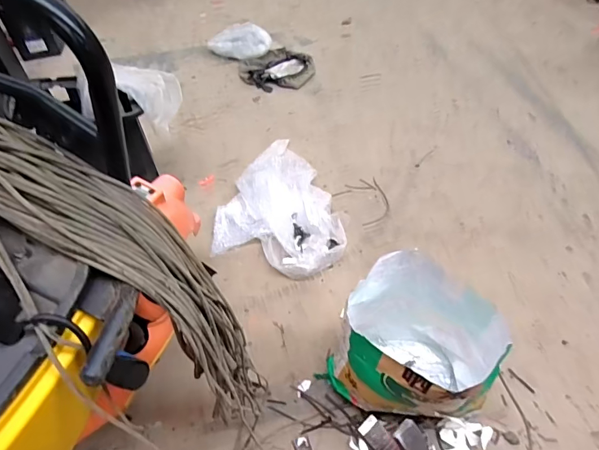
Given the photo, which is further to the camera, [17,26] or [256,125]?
[17,26]

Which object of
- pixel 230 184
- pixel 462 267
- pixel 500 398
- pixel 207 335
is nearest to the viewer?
pixel 207 335

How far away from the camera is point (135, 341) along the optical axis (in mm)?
659

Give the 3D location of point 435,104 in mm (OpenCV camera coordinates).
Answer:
(479, -425, 1499)

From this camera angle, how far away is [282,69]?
66.74 inches

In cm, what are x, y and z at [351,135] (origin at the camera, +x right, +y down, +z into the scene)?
(17.0, -29.7, 139.1)

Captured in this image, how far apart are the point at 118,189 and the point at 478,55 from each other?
1789 mm

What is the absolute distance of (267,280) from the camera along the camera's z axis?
999 millimetres

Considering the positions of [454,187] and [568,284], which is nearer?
[568,284]

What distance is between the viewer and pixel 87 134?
34.8 centimetres

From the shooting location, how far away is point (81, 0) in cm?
215.4

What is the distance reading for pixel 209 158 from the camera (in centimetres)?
136.7

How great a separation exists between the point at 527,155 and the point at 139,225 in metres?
1.255

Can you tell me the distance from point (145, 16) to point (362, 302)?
87.37 inches

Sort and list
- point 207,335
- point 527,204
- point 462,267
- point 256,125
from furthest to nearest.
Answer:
point 256,125
point 527,204
point 462,267
point 207,335

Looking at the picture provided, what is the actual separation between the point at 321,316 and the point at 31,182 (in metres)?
0.693

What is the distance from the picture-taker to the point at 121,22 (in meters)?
2.200

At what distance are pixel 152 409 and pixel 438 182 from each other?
92.7cm

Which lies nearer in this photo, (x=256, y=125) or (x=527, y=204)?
(x=527, y=204)

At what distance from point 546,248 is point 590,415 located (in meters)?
0.393

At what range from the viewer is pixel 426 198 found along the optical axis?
1167mm

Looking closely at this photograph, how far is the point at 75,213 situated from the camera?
33.7cm

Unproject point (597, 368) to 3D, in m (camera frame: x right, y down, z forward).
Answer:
(0.569, 0.275, 0.826)
